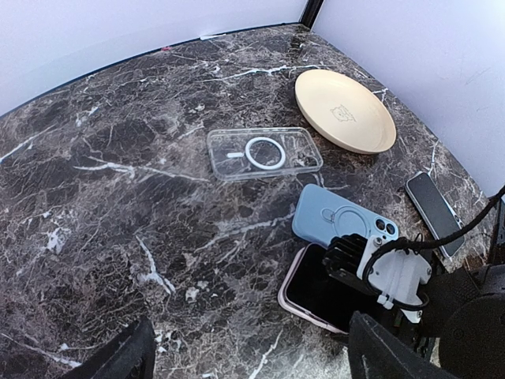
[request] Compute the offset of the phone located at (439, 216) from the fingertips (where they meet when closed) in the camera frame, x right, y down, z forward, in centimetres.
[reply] (31.5, -1.1, 27.4)
